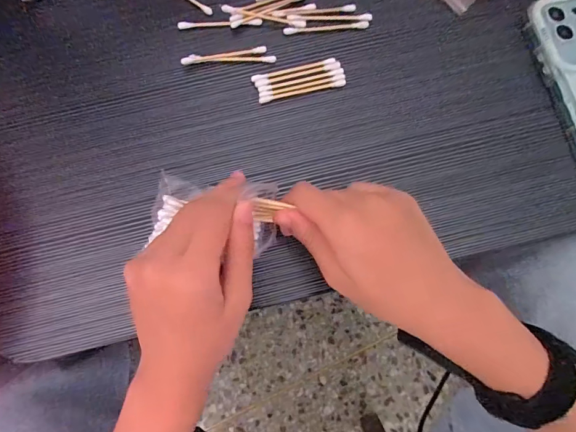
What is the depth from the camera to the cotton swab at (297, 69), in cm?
28.8
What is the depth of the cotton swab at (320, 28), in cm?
29.5
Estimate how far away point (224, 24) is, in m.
0.293
